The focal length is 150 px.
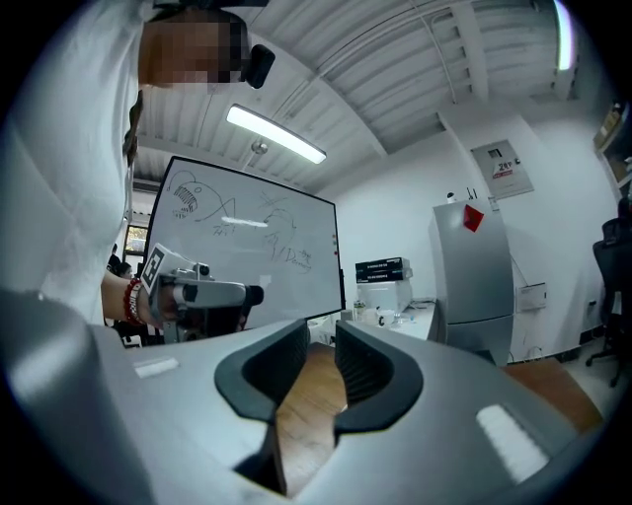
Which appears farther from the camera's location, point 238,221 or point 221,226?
point 238,221

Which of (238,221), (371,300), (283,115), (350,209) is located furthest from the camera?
(350,209)

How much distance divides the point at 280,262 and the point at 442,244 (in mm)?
1105

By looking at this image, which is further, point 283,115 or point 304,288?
point 283,115

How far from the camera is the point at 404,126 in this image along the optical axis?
1.521 meters

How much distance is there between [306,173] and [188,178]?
2328mm

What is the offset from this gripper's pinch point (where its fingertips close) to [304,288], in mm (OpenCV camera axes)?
(-81, 197, 826)

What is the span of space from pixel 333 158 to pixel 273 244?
207.8 centimetres

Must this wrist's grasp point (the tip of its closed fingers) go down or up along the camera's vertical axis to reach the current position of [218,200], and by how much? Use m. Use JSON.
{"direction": "up", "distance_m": 0.315}

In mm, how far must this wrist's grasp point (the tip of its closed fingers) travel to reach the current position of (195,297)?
140

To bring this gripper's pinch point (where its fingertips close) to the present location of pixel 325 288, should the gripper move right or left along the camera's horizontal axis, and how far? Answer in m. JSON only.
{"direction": "right", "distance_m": 0.057}

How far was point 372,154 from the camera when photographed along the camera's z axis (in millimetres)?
2070

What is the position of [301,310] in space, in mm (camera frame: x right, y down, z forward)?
(-105, 381, 888)

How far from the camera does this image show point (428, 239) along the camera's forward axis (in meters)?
1.418

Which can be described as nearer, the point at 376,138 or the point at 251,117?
the point at 251,117

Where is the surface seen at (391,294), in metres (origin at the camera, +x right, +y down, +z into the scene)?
(0.487, 0.299, 0.908)

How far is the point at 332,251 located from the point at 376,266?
360 mm

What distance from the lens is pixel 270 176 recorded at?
8.216 ft

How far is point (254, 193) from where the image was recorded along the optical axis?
2.707 ft

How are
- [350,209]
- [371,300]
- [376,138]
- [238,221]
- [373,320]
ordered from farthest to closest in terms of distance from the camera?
[350,209] > [376,138] > [371,300] > [373,320] > [238,221]

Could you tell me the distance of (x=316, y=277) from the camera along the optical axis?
1012 mm

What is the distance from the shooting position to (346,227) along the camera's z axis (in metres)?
2.301

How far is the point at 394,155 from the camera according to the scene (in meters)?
1.797

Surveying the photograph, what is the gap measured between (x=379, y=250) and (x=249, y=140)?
93.27 inches

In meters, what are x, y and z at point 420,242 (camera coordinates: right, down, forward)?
(1.148, -0.085, 1.484)

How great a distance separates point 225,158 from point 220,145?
24.5 cm

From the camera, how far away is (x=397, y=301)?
877 mm
